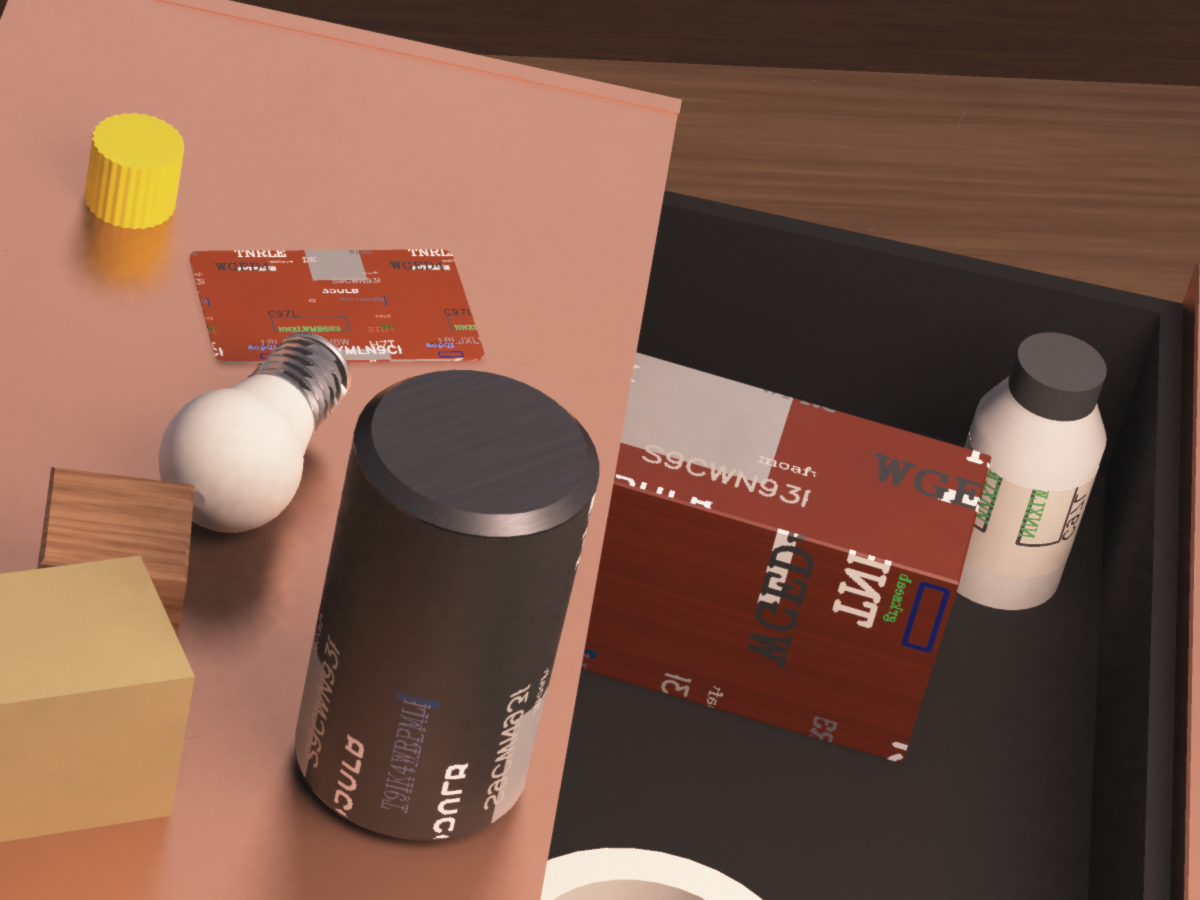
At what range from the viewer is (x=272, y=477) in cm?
130.0

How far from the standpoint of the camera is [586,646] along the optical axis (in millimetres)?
1450

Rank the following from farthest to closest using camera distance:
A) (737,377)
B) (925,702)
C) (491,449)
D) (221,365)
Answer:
(737,377) → (925,702) → (221,365) → (491,449)

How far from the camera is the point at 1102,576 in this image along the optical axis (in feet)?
5.044

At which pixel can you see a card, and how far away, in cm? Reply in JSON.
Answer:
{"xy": [336, 303], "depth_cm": 141.2}

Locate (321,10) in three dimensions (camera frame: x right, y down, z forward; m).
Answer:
(-0.213, -0.337, 3.437)

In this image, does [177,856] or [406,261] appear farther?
[406,261]

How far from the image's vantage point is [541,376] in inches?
55.32

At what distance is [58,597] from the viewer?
1212mm

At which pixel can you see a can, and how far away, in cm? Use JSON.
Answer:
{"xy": [444, 603], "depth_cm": 117.9}

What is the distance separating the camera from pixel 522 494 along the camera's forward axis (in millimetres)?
1173

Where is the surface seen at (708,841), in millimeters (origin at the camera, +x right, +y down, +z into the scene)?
(34, 123, 1408)

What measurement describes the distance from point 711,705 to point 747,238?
17.6cm

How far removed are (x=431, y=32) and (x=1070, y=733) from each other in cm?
202.8

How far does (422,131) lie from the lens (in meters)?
1.490

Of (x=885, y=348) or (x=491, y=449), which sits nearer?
(x=491, y=449)

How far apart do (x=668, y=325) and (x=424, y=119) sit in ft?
0.413

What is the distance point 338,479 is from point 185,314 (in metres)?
0.085

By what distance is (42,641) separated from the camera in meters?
1.198
